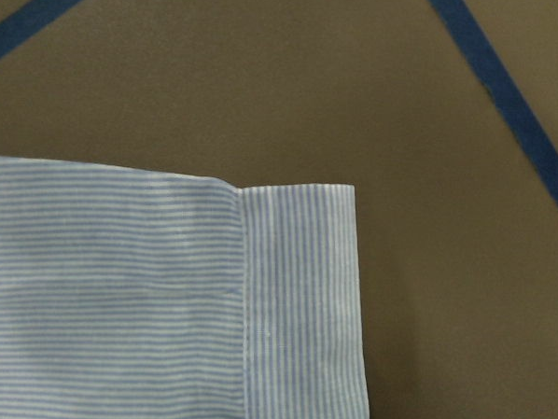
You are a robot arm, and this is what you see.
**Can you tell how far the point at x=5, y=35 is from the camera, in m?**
Approx. 0.150m.

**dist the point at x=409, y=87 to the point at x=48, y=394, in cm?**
Approx. 16.6cm.

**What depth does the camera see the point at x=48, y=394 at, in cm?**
Approx. 14.9cm.

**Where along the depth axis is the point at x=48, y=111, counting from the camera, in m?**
Approx. 0.152m.

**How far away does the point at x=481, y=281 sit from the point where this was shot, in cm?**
Approx. 15.7cm.

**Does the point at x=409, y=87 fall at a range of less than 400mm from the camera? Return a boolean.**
True

